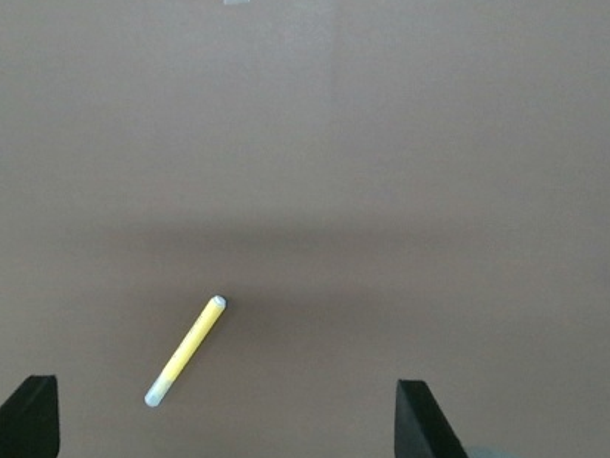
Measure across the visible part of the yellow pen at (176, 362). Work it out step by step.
Actual size ≈ 13.5 cm
Edges: (147, 405), (221, 298)
Size in the image = √((221 - 147)² + (405 - 298)²) = 130 px
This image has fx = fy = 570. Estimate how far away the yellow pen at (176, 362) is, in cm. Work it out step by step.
Depth = focal length · actual size / size in the image = 570 · 13.5 / 130 = 59.2 cm
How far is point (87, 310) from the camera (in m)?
0.572
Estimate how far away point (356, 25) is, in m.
0.525
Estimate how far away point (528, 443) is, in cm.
57.3
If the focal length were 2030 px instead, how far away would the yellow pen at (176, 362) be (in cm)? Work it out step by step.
Depth = focal length · actual size / size in the image = 2030 · 13.5 / 130 = 210.8 cm
